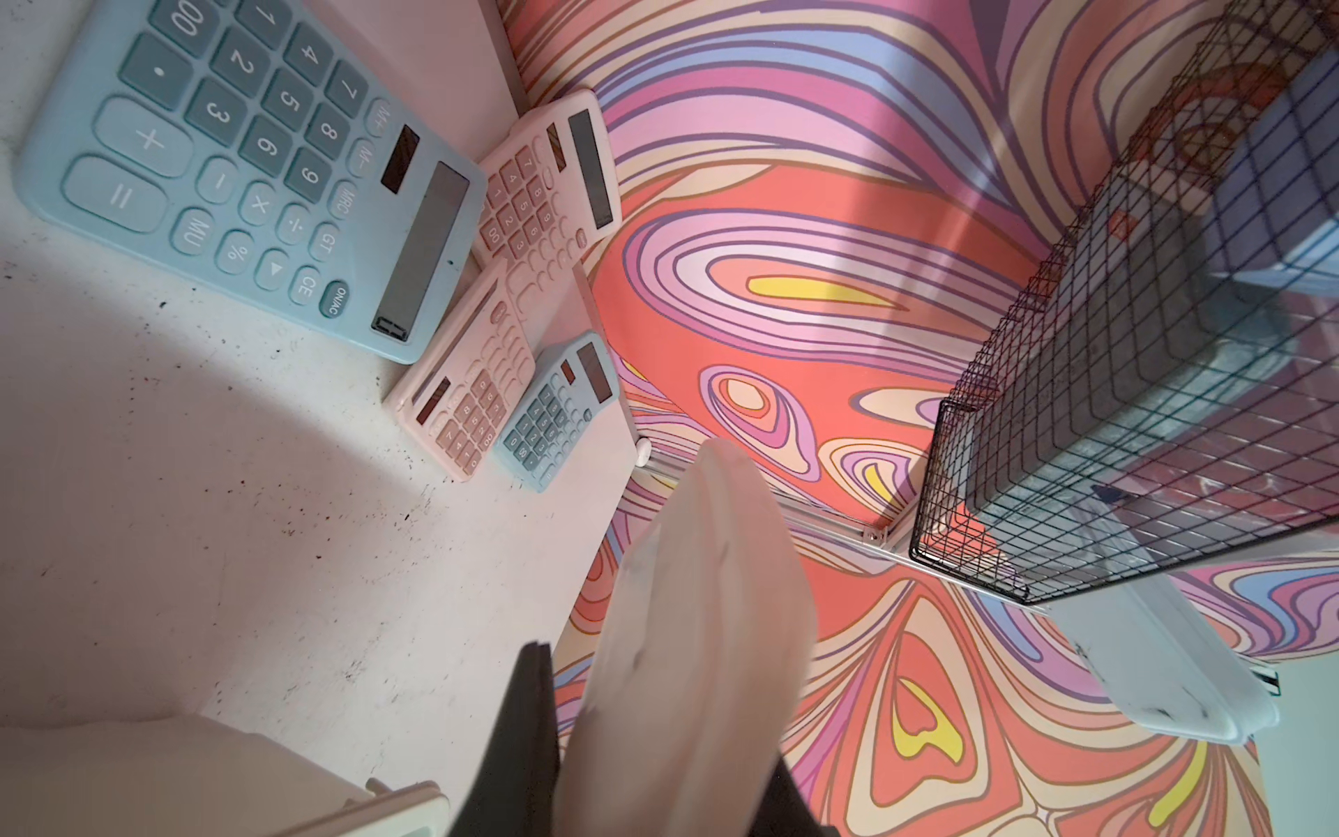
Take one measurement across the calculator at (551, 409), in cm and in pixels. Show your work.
Real size ≈ 14.8 cm
Opposite edges: (507, 466), (604, 343)
Size in the image = √((604 - 507)² + (466 - 343)²) = 157 px
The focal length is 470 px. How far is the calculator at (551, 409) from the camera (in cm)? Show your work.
Depth = focal length × real size / size in the image = 470 × 14.8 / 157 = 44.3 cm
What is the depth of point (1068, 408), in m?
0.21
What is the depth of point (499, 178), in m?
0.32
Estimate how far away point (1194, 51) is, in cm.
23.4
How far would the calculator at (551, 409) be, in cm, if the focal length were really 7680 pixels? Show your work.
Depth = focal length × real size / size in the image = 7680 × 14.8 / 157 = 724.0 cm
